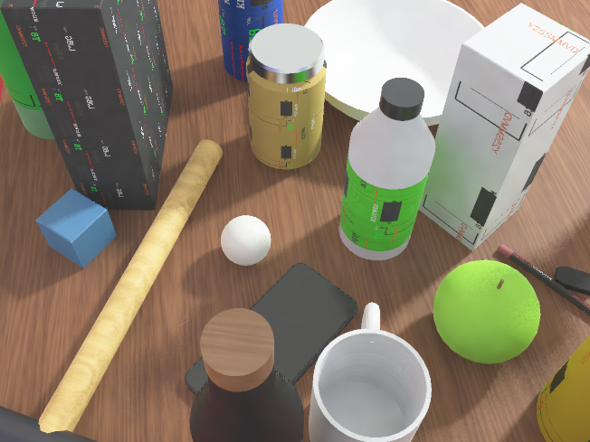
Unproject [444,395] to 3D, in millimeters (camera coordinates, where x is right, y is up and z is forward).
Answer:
(114, -133, 486)

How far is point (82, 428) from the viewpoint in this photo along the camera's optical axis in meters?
0.467

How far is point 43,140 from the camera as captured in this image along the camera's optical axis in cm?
63.1

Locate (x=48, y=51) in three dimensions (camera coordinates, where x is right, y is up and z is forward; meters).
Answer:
(-0.168, 0.116, 0.435)

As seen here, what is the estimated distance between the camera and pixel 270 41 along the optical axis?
0.534 meters

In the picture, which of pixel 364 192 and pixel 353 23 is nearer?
pixel 364 192

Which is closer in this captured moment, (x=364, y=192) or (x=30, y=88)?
(x=364, y=192)

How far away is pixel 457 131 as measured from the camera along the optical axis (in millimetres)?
490

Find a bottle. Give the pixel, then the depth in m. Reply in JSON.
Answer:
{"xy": [386, 173], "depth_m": 0.461}

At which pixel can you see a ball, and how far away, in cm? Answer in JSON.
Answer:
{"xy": [245, 240], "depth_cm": 51.9}

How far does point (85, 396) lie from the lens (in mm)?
462

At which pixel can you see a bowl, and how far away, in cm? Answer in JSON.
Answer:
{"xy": [390, 47], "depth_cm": 71.0}

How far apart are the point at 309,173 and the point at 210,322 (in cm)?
36.2

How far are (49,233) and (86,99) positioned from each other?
12.7 centimetres

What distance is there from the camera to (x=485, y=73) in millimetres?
436

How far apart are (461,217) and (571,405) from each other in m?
0.184

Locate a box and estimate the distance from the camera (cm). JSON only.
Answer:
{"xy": [501, 119], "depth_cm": 44.9}

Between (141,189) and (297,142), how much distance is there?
5.69 inches

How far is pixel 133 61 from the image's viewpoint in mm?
498

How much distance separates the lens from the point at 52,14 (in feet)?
1.347
